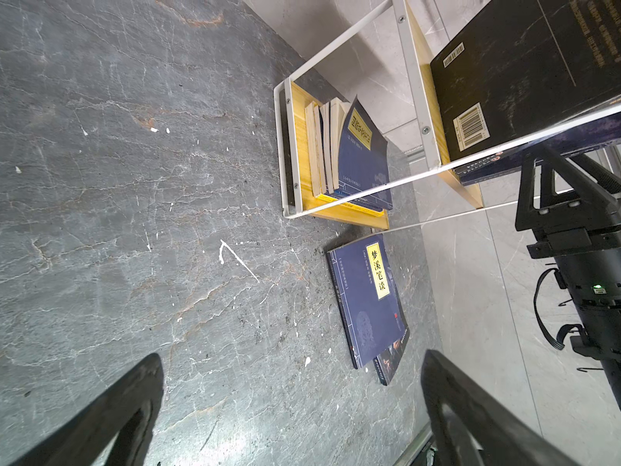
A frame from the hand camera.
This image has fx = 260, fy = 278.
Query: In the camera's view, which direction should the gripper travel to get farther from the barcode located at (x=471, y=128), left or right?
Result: left
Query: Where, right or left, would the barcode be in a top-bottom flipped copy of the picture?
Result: right
